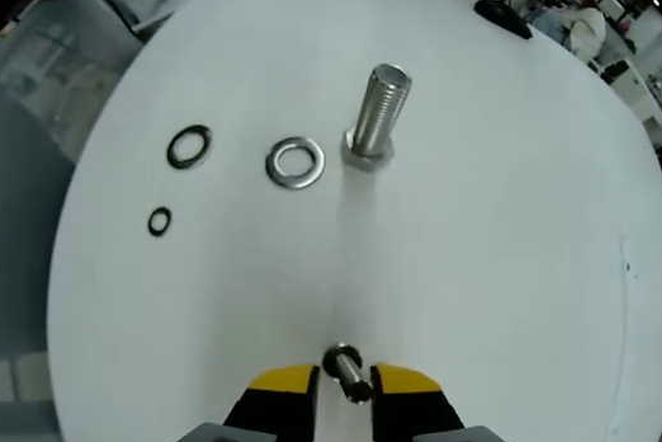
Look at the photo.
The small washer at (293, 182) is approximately 36 millimeters in width.
